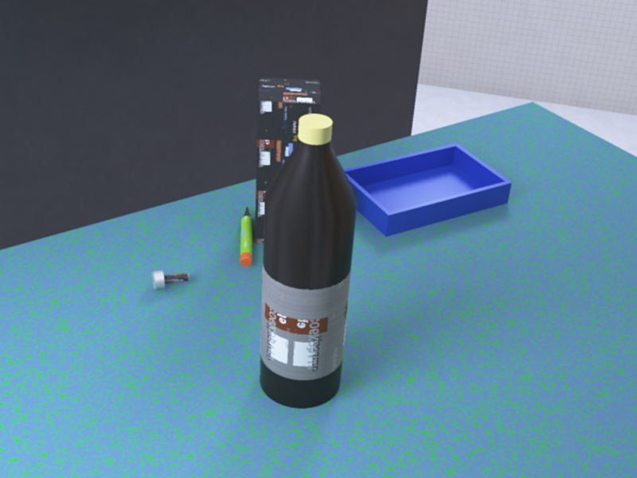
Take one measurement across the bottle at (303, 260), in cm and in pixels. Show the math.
Physical span: about 8.5 cm
Opposite edges: (262, 260), (351, 262)
Span in the image = sqrt((351 - 262)^2 + (262 - 260)^2) = 89 px
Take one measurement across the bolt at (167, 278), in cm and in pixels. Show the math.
Physical span: about 4.3 cm
Opposite edges: (153, 280), (188, 276)
Span in the image = sqrt((188 - 153)^2 + (280 - 276)^2) = 35 px
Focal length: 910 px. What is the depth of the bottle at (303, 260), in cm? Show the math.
Depth = focal length * physical span / span in the image = 910 * 8.5 / 89 = 86.9 cm
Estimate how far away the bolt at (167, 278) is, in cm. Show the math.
Depth = focal length * physical span / span in the image = 910 * 4.3 / 35 = 111.8 cm
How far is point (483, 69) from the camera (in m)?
3.66
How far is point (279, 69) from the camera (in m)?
1.68
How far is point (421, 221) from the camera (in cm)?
125.4
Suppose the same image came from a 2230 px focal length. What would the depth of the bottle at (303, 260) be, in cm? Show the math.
Depth = focal length * physical span / span in the image = 2230 * 8.5 / 89 = 213.0 cm
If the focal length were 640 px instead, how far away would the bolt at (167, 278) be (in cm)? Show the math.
Depth = focal length * physical span / span in the image = 640 * 4.3 / 35 = 78.6 cm
